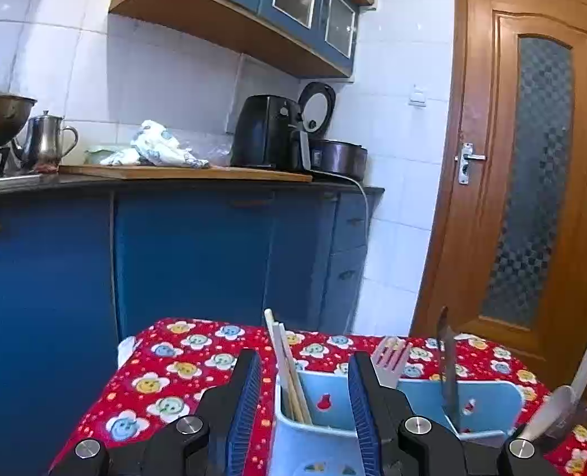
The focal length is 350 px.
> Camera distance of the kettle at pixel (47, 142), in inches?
about 28.1 in
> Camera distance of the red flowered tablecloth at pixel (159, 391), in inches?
about 12.5 in
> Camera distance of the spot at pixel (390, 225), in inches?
about 61.2 in
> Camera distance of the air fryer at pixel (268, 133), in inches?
about 45.4 in
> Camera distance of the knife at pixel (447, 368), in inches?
about 8.2 in
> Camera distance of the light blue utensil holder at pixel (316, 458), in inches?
about 6.5 in
